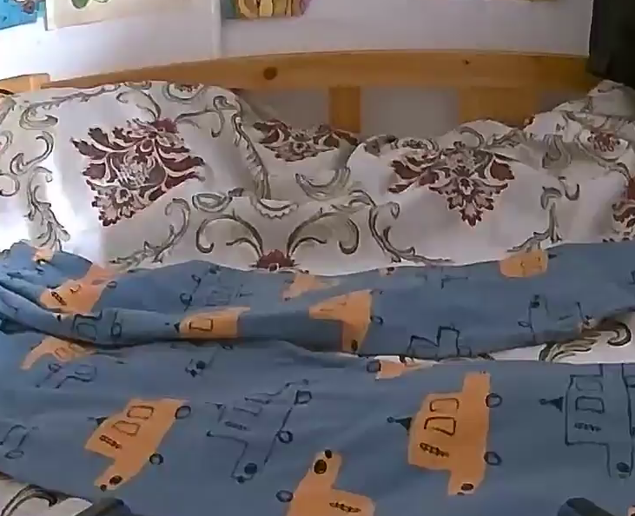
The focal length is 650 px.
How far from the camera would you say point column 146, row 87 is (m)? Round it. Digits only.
0.87
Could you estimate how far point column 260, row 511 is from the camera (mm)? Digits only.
294
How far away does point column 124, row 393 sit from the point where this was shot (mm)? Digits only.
397
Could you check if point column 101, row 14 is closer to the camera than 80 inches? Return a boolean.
True
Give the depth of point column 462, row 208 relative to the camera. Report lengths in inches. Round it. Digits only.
26
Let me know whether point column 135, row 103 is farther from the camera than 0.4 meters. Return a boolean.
True
